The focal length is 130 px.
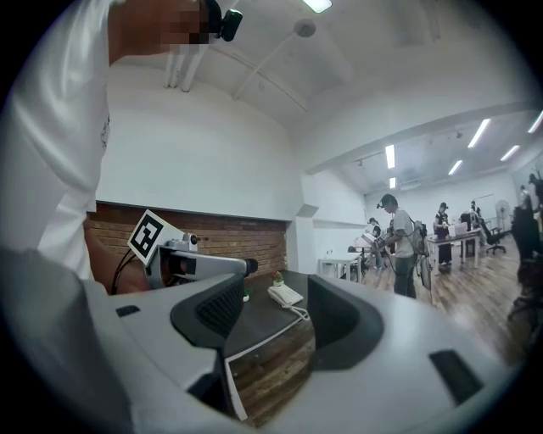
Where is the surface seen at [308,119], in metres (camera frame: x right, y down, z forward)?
(0.542, -1.491, 1.724)

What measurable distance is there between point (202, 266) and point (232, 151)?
55.05 inches

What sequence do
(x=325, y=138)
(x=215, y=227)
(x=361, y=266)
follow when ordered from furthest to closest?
(x=361, y=266) > (x=325, y=138) > (x=215, y=227)

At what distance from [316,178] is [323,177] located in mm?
343

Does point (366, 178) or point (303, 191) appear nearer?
point (303, 191)

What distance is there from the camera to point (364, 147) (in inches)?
46.90

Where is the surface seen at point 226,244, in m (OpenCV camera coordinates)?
(-0.472, 0.306, 1.222)

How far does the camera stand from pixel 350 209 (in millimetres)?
3518

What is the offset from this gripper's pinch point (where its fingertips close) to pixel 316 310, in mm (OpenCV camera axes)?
(37, 16, -31)

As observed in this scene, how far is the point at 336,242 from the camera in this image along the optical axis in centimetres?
287.1

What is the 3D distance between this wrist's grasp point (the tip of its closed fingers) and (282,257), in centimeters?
166.3

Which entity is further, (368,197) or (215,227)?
(368,197)

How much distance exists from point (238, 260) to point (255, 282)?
1212 mm

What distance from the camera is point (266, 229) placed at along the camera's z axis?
5.199 feet

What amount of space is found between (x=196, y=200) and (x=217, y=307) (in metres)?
1.109

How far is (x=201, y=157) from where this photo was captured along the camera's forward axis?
1032mm

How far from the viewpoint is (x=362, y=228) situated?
4640mm

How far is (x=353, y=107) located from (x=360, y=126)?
0.338 meters

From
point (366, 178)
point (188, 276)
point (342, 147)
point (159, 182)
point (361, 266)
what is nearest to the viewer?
point (188, 276)

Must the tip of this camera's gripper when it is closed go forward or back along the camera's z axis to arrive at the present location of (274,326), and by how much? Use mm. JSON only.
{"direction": "forward", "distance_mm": 422}

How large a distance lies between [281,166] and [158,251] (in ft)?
5.857

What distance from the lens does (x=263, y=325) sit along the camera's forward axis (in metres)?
0.542

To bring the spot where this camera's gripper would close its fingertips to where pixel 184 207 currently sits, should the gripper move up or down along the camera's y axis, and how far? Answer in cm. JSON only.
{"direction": "up", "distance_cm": 10.7}

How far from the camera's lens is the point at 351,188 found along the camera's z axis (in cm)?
405.0

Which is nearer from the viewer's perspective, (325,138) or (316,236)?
(325,138)

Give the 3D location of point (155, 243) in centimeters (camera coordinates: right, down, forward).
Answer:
(-15.4, 3.9, 12.9)

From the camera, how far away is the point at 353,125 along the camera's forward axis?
1220 millimetres
